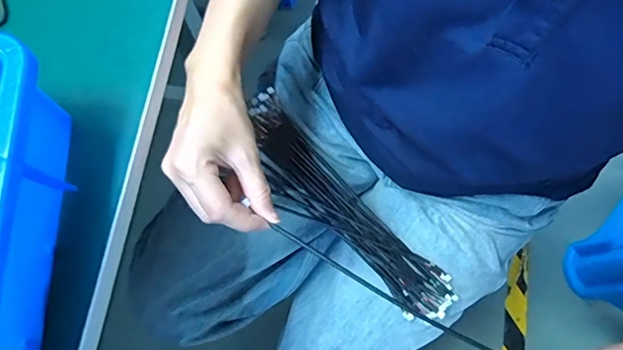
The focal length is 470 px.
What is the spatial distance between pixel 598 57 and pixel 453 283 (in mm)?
300

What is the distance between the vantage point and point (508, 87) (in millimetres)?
281

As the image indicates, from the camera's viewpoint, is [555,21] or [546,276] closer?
[555,21]

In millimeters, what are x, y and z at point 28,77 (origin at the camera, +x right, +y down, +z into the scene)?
(-149, -51, 254)

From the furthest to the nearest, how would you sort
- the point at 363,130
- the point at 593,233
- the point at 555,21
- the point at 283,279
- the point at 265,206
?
the point at 593,233 → the point at 283,279 → the point at 363,130 → the point at 265,206 → the point at 555,21

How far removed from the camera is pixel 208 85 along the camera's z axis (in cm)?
34.1

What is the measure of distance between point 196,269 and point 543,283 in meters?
0.769

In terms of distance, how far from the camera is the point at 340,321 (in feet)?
1.659

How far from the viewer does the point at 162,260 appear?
0.467 m

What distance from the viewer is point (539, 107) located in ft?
0.918

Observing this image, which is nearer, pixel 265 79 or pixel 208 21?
pixel 208 21

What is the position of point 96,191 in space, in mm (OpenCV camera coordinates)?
(-140, 11, 313)

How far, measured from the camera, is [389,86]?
345 mm

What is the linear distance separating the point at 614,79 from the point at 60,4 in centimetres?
36.7

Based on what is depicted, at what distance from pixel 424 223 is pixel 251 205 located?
0.228m

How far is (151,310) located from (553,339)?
0.759m

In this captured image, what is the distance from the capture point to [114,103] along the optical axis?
32.9 cm

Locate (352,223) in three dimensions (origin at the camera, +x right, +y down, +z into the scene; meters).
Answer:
(0.042, 0.050, 0.486)

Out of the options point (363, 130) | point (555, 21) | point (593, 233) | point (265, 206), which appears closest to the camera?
point (555, 21)

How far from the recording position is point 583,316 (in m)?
0.868

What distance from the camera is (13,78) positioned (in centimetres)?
25.0

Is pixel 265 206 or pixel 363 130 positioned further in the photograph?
pixel 363 130

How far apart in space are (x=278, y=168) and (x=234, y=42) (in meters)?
0.167
